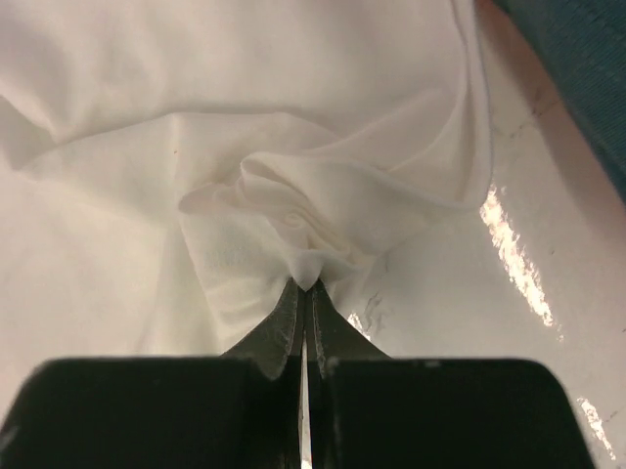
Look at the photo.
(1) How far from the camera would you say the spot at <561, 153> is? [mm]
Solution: Around 124 mm
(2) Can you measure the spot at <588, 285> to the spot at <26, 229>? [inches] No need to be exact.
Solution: Around 10 in
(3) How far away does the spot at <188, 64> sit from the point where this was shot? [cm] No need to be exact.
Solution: Around 14 cm
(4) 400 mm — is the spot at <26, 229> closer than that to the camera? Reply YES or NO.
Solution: YES
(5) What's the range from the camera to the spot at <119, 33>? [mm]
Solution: Around 147 mm
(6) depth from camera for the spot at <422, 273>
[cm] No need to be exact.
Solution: Around 15 cm
